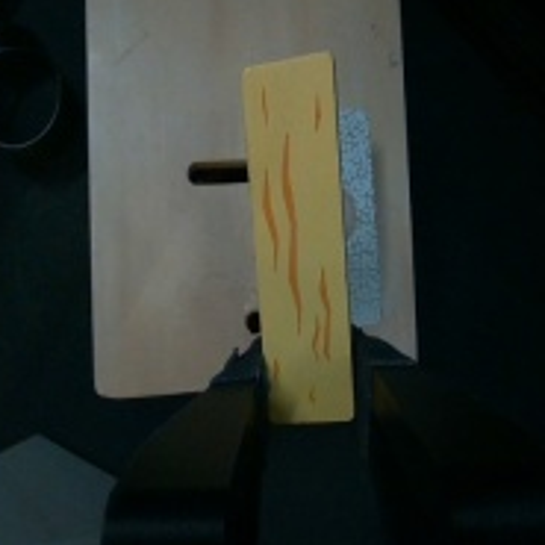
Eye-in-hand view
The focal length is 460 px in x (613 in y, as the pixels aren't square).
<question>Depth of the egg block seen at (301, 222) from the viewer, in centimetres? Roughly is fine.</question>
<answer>It's 12 cm away.</answer>
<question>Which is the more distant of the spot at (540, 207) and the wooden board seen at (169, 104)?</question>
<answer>the spot at (540, 207)</answer>
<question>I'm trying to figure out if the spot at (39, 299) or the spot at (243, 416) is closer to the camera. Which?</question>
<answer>Should be the spot at (243, 416).</answer>
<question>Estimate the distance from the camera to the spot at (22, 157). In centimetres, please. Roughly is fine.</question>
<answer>Depth: 31 cm.</answer>
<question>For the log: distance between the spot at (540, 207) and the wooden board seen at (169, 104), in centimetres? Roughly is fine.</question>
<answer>They're about 29 cm apart.</answer>
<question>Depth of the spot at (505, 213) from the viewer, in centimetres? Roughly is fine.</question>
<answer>Somewhere near 35 cm.</answer>
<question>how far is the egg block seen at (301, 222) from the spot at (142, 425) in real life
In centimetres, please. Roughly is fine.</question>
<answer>approx 22 cm</answer>
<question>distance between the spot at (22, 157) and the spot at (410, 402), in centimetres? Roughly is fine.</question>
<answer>Roughly 29 cm in a straight line.</answer>
